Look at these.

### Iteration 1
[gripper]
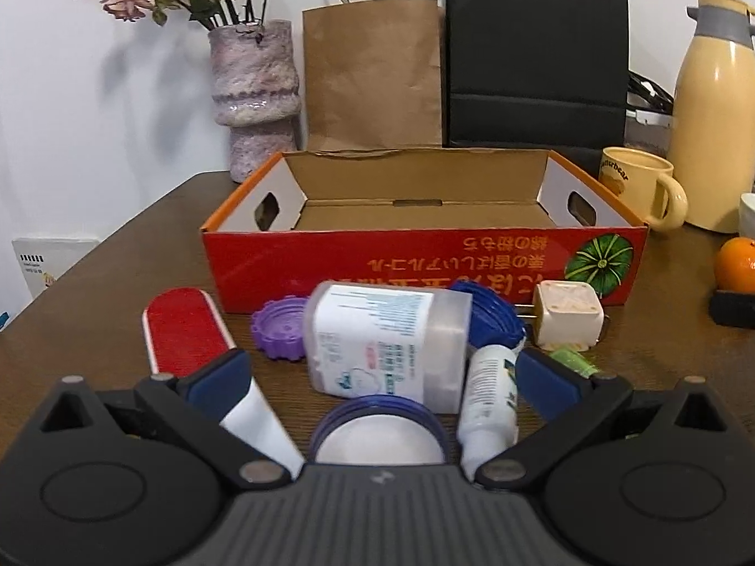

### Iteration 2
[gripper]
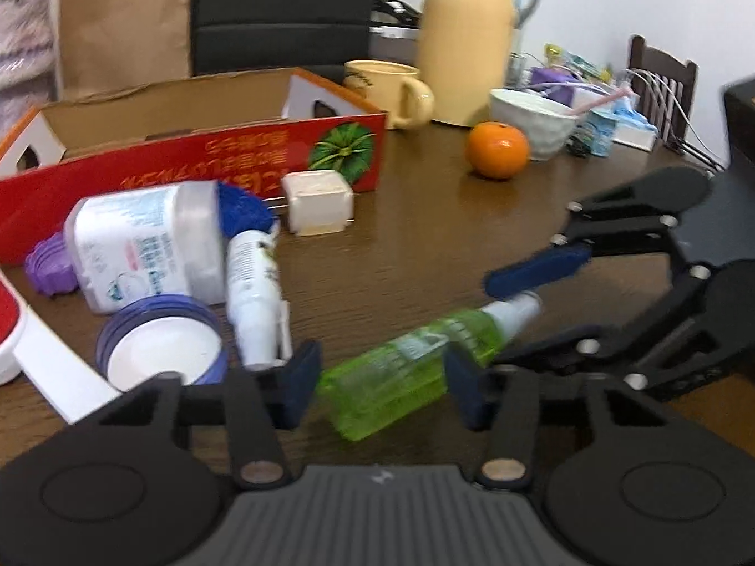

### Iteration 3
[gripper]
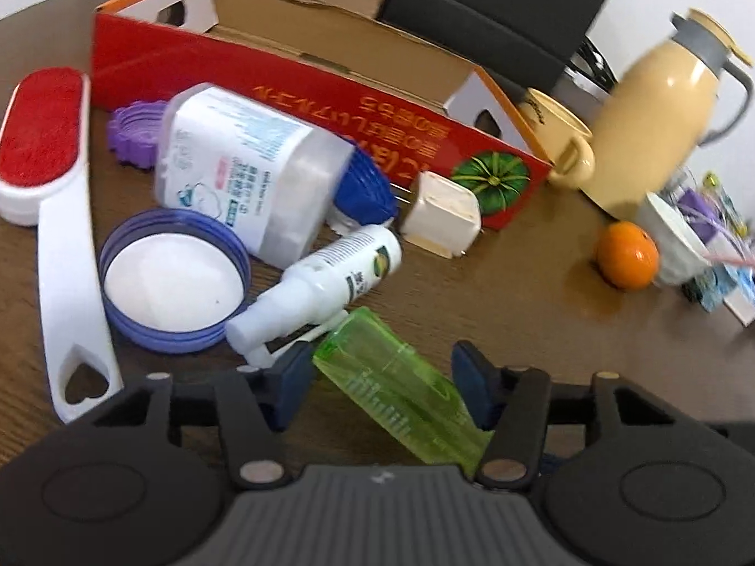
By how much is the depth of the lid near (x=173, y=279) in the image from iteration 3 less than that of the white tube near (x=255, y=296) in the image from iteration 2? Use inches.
1 inch
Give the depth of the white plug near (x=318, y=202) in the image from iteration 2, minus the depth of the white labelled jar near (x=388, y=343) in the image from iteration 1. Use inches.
3 inches
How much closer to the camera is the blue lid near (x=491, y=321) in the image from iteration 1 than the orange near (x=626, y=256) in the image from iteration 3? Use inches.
4 inches
